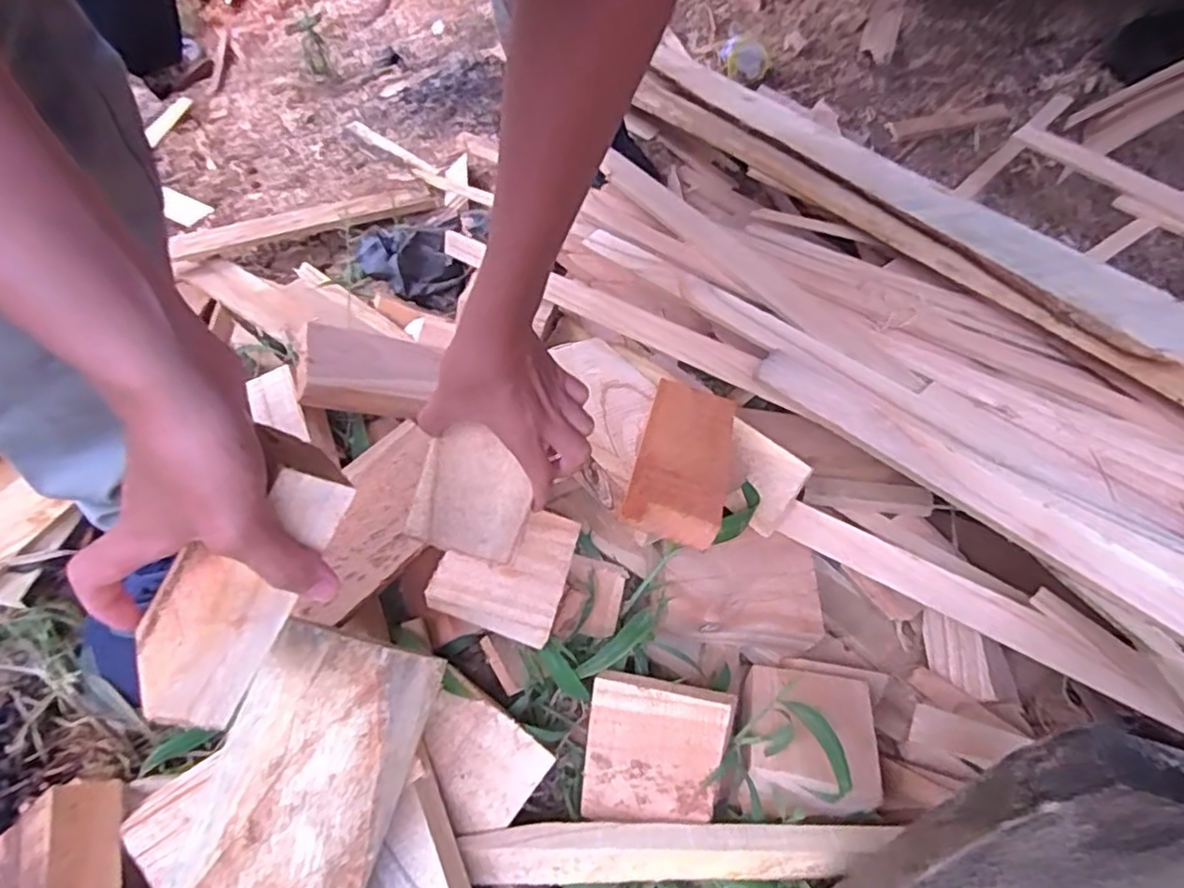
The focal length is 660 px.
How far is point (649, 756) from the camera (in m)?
0.56
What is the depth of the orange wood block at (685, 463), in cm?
62.6
